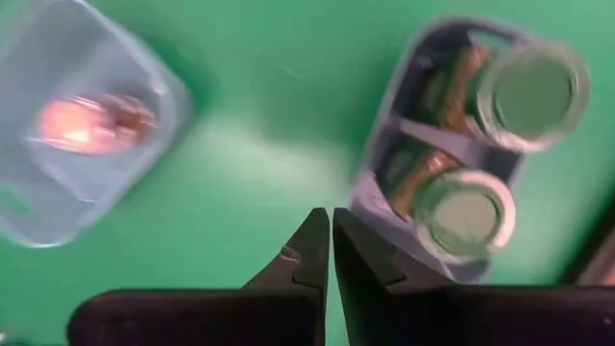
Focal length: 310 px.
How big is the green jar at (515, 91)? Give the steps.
Physical size ≈ 7.4 cm
Endpoints: (438, 66), (582, 113)
Apparent size = √((582 − 438)² + (113 − 66)²) = 151 px
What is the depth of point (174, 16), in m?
0.238
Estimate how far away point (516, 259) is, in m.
0.259
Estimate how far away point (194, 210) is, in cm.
27.3
